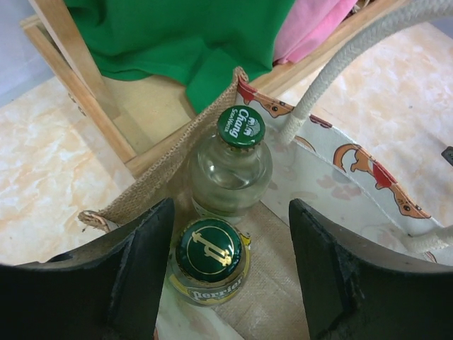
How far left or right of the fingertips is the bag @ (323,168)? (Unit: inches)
right 2.7
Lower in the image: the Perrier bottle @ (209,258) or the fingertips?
the Perrier bottle @ (209,258)
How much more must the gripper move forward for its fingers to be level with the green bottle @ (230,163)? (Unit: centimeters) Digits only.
3.2
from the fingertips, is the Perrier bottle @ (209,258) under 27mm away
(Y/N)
N
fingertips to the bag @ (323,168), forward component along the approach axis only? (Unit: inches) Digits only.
2.2
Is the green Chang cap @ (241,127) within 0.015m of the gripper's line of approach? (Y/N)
N
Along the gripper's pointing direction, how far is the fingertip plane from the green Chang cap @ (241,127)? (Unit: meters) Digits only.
0.034
